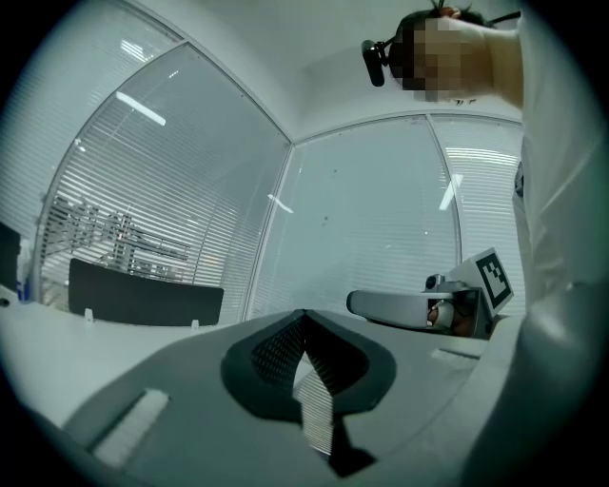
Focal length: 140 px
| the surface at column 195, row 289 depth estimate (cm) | 62.6 |
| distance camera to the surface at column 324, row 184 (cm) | 91.2 |
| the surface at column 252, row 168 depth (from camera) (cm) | 93.0 |
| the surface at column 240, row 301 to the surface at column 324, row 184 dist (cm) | 99.1 |
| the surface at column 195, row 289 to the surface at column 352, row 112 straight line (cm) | 173.9 |
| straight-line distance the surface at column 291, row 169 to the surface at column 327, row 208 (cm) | 58.1 |
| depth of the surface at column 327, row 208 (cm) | 84.1 |
